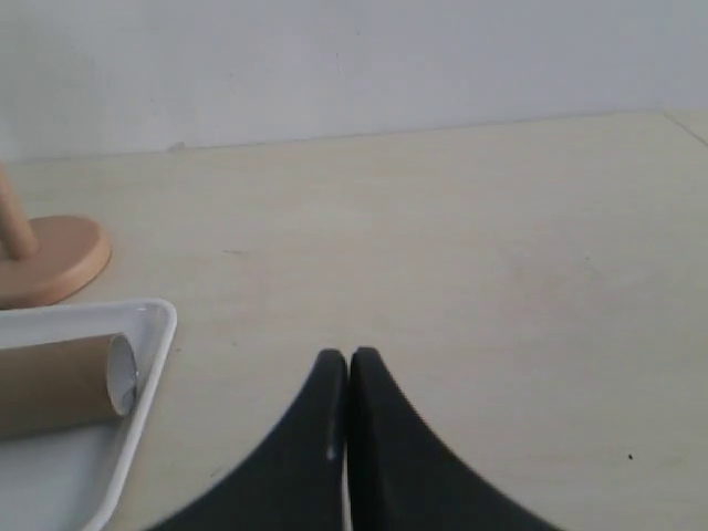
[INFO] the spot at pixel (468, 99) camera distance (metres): 0.656
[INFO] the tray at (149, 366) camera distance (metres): 0.374
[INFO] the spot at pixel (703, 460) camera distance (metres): 0.286
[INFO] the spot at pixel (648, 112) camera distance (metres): 0.664
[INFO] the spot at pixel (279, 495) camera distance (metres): 0.065
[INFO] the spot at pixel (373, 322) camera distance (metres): 0.395
